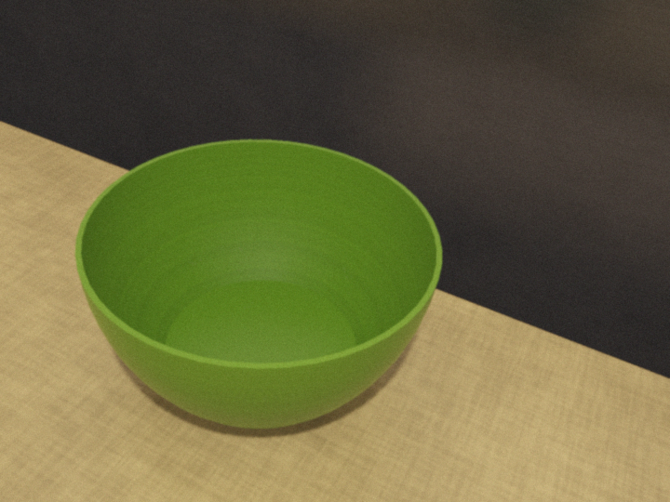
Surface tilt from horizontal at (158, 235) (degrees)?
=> 70°
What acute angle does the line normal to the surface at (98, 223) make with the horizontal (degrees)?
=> 4°
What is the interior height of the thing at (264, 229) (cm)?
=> 6.8 cm
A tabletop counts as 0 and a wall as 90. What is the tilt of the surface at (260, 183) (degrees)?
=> 76°
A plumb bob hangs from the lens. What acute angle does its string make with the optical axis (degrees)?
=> 51°
